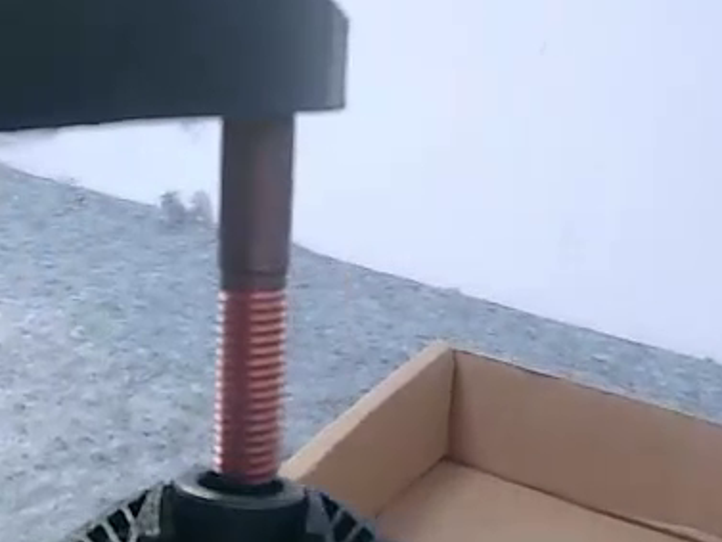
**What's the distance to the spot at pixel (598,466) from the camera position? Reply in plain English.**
The spot at pixel (598,466) has a depth from the camera of 271 mm.

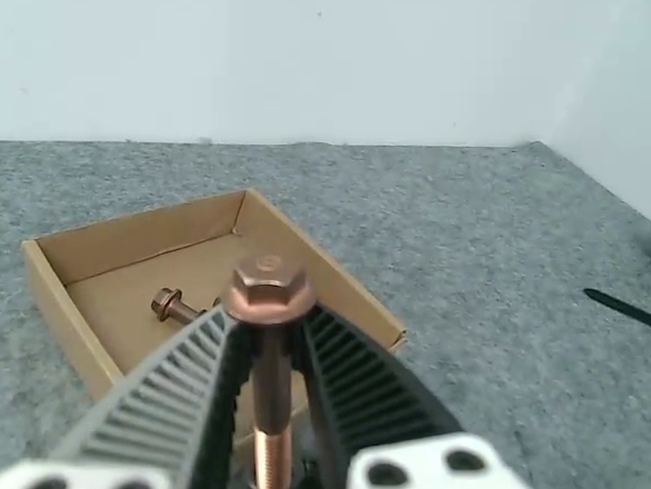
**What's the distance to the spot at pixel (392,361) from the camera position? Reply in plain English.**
The spot at pixel (392,361) has a depth from the camera of 100 mm.

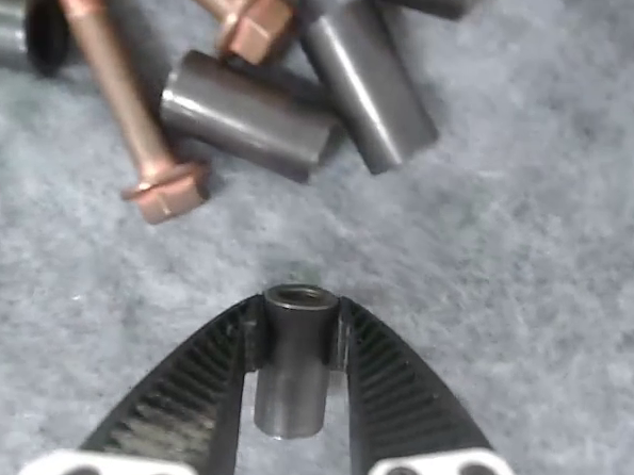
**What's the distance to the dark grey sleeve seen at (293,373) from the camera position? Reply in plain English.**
The dark grey sleeve seen at (293,373) has a depth from the camera of 115 mm.

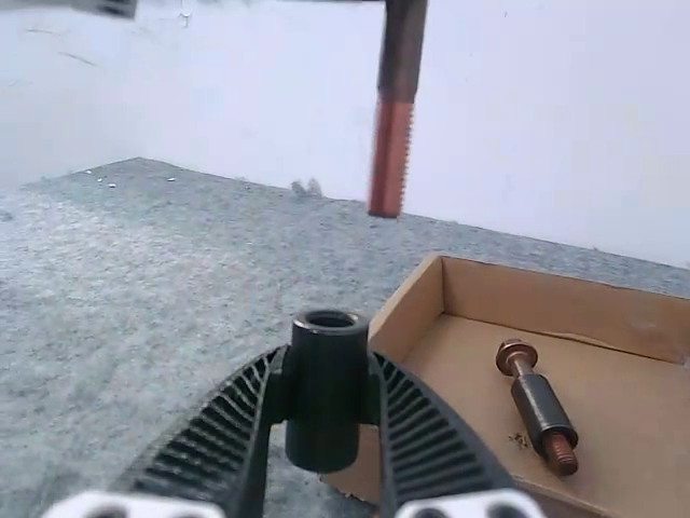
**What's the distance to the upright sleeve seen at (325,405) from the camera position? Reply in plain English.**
The upright sleeve seen at (325,405) has a depth from the camera of 115 mm.

